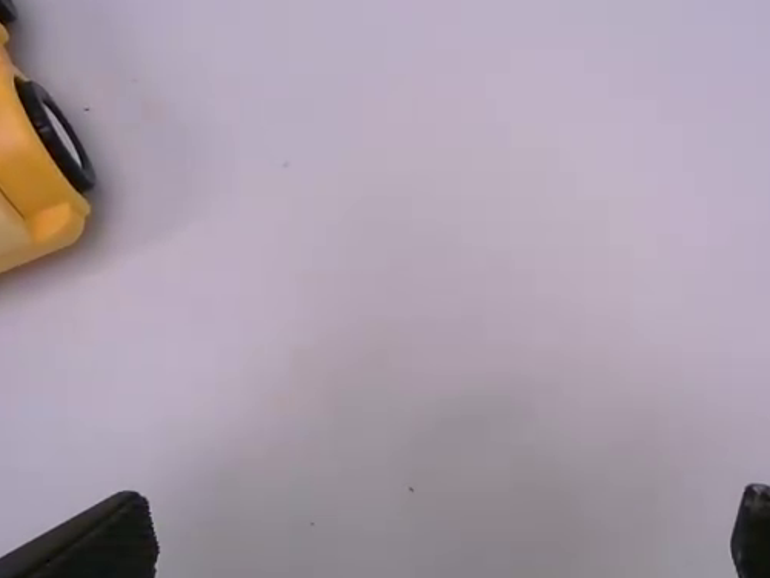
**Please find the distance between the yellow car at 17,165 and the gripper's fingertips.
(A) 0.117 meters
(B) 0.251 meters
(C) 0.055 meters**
(A)

